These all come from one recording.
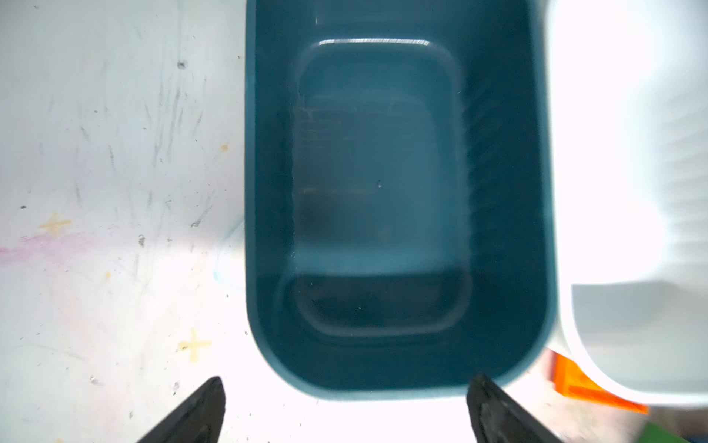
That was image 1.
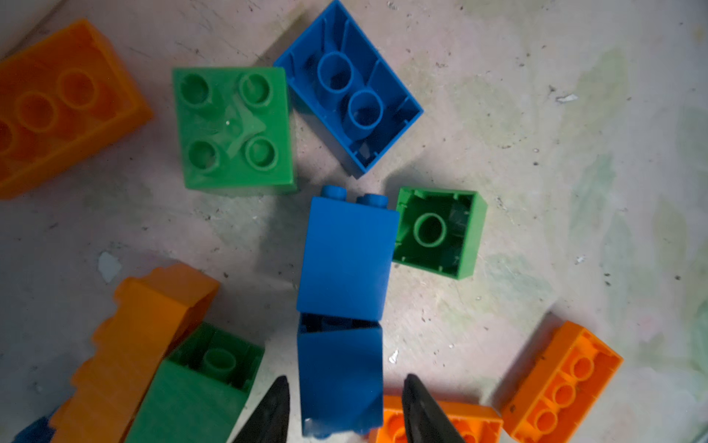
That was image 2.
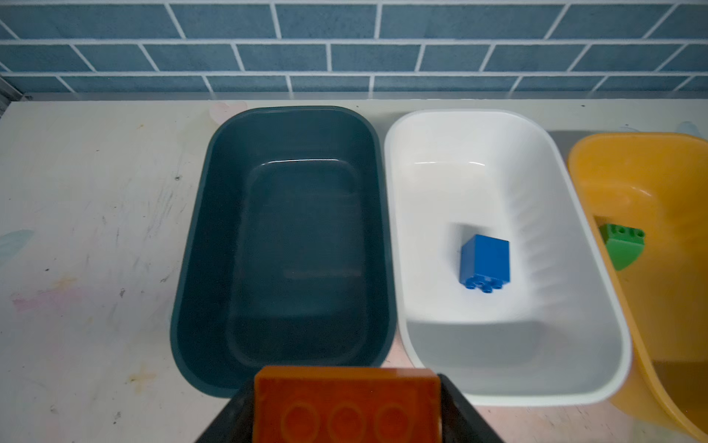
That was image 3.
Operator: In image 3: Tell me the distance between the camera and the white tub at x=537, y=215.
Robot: About 25.3 centimeters.
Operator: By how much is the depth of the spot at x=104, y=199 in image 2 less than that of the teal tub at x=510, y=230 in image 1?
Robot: 6.2 centimeters.
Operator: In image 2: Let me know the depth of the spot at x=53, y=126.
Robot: About 8.5 centimeters.
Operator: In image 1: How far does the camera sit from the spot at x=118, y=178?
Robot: About 18.7 centimeters.
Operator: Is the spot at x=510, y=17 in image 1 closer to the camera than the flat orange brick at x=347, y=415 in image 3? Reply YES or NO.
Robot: NO.
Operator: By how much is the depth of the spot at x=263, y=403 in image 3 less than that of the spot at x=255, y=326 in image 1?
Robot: 5.5 centimeters.
